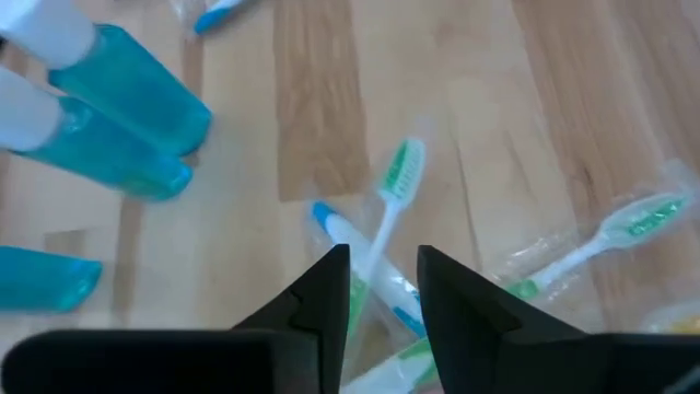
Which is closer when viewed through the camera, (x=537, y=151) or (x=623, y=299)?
(x=623, y=299)

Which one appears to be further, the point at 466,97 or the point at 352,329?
the point at 466,97

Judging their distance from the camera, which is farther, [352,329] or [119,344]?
[352,329]

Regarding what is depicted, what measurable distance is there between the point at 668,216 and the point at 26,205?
1.049ft

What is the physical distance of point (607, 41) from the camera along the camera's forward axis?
0.18m

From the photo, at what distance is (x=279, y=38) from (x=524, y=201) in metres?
0.16

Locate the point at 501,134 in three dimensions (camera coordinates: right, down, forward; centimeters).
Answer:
(7.3, -3.1, 16.9)

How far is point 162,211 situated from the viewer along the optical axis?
0.18 m

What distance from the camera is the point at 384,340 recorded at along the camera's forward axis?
15.0 cm

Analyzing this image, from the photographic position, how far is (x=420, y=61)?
7.35 inches

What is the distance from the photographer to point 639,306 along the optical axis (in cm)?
14.1

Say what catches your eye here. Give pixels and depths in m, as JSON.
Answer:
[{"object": "green toothbrush", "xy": [391, 203], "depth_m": 0.165}]

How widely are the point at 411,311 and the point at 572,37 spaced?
0.16m

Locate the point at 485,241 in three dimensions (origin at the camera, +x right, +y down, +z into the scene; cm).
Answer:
(6.0, 1.9, 15.6)

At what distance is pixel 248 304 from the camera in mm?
163

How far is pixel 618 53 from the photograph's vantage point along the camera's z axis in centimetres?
17.3

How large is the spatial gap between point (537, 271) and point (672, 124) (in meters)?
0.09

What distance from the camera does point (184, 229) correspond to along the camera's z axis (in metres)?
0.18
